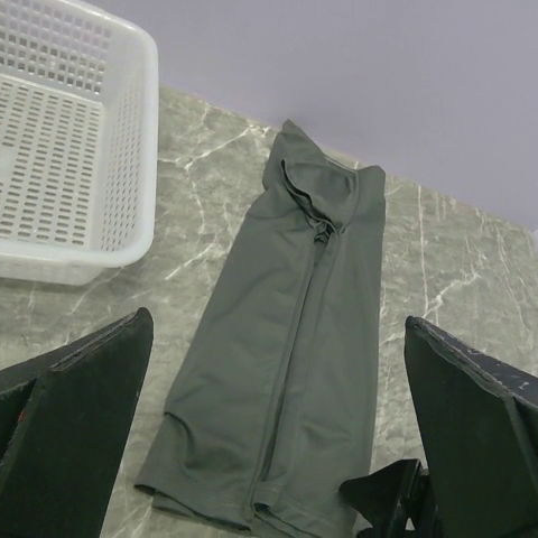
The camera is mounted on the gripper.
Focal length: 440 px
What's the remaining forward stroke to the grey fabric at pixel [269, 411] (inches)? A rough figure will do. 4
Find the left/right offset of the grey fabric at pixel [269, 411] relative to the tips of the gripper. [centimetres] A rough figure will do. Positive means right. -2
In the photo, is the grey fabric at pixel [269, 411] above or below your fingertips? below
